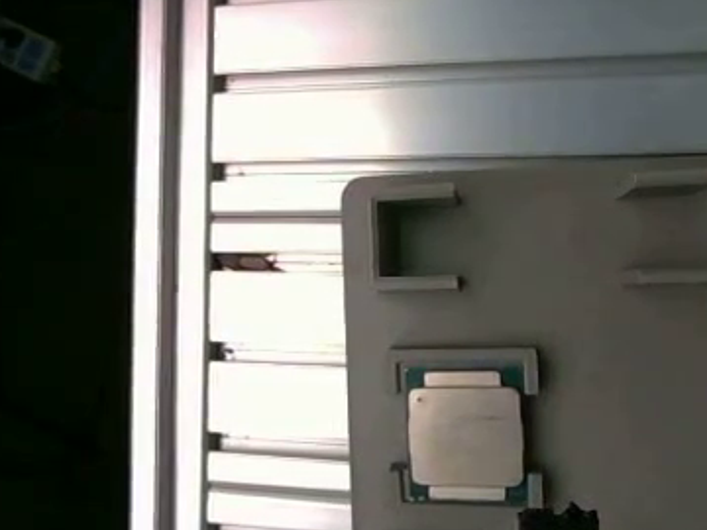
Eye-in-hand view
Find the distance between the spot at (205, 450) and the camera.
33.4 cm
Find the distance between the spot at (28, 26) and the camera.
141.4 cm
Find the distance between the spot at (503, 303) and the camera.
30.8 cm
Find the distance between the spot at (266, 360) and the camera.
33.4 cm
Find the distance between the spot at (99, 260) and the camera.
138.1 cm
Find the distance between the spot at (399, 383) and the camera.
31.1 cm
